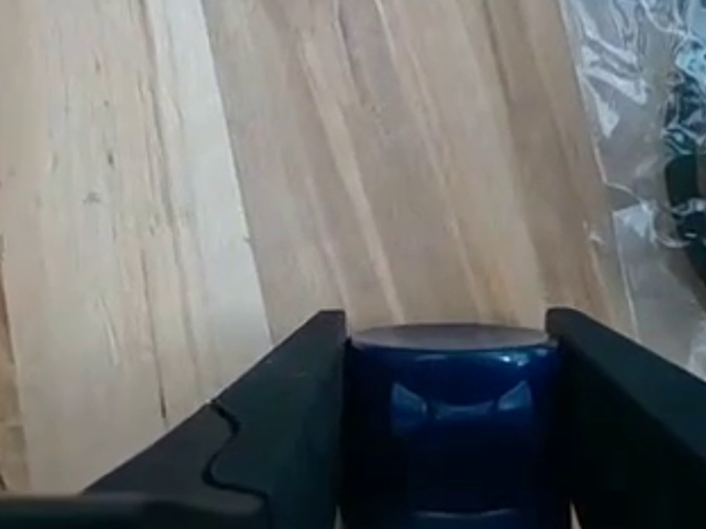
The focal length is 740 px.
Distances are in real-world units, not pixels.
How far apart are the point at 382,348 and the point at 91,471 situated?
59 mm

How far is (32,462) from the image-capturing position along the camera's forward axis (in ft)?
0.400

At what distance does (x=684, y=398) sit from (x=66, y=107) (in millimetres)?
107

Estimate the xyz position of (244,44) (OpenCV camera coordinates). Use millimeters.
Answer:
(-19, -38, 125)

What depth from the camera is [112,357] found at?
122mm

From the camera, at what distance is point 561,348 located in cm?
9.3

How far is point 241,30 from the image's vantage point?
125 millimetres

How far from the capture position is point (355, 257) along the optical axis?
11.8cm

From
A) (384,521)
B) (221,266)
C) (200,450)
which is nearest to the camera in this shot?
(200,450)

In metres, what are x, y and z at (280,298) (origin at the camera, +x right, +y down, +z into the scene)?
(-0.011, 0.005, 0.119)

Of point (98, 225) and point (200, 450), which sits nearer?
point (200, 450)

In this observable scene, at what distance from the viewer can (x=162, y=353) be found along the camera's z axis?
121 mm

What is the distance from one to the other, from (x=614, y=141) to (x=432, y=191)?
0.097ft

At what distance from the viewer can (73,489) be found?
0.121m

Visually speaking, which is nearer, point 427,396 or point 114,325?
point 427,396

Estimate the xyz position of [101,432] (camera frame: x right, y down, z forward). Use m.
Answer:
(-0.040, 0.026, 0.121)

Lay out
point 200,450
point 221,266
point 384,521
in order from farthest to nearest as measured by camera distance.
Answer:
point 221,266
point 384,521
point 200,450

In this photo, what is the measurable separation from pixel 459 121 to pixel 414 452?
5.6 centimetres

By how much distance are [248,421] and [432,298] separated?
0.050 metres

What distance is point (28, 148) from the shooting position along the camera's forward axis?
0.422ft

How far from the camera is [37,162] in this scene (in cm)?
12.8

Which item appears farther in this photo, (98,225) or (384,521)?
(98,225)

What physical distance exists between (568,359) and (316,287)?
0.043 meters
